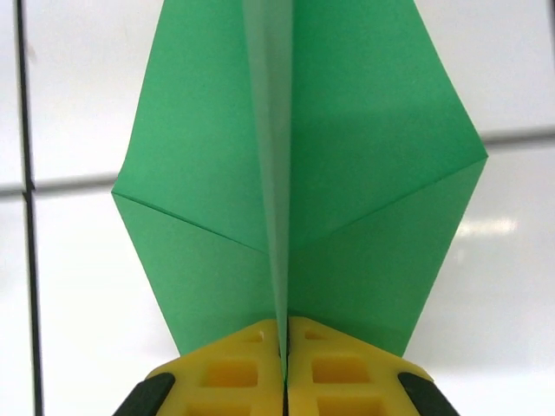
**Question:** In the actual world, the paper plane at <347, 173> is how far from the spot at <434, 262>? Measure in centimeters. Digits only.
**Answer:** 3.7

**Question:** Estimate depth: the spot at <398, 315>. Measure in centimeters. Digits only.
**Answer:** 9.8

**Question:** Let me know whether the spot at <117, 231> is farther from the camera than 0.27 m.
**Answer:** No

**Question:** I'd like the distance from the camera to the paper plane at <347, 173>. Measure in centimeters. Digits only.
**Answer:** 8.7

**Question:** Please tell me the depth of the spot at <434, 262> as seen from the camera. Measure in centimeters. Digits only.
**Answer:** 9.7

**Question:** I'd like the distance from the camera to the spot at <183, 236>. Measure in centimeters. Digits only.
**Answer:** 9.6

